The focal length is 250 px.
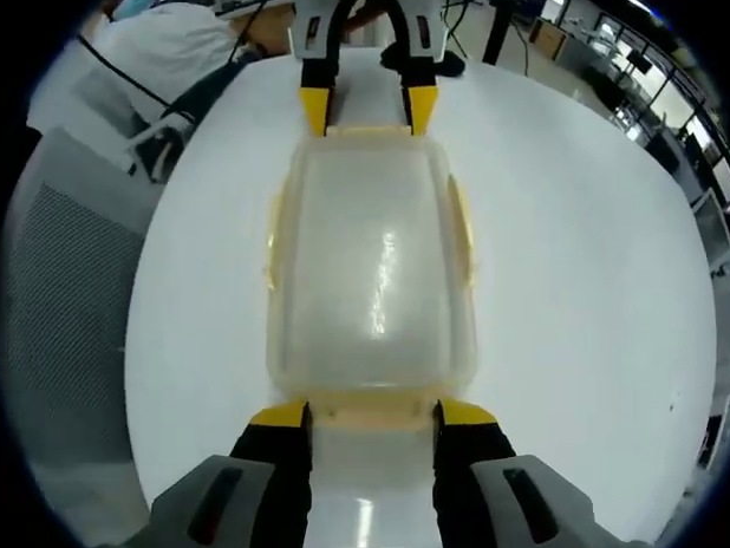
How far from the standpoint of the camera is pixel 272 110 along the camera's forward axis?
7.70 inches

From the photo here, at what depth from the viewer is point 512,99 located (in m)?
0.209

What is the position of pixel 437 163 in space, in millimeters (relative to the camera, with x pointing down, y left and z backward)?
(-81, -52, -165)

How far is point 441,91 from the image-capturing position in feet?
0.666

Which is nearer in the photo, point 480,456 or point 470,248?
point 480,456

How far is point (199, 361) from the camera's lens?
0.416 ft

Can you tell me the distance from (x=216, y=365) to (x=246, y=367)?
22mm

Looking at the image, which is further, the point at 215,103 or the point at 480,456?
the point at 215,103

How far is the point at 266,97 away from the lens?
206 millimetres

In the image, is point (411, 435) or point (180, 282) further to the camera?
point (180, 282)

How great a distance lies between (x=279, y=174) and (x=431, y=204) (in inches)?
4.35

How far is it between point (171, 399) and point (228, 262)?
10.7cm

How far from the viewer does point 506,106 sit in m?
0.201

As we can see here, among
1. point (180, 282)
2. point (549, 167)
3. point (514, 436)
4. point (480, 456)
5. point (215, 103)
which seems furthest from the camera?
point (215, 103)

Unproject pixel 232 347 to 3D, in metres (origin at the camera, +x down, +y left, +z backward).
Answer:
(0.043, 0.080, -0.130)

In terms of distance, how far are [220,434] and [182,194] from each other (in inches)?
7.51

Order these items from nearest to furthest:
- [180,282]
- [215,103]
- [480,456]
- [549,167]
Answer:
[480,456], [180,282], [549,167], [215,103]

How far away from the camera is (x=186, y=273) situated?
0.476 ft

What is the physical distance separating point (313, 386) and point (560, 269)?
7.13 inches

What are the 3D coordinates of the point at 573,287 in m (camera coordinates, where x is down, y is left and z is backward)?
(0.008, -0.153, -0.137)

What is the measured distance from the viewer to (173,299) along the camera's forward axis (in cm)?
13.9

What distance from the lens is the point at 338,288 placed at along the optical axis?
0.134 m

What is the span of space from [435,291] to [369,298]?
0.119ft
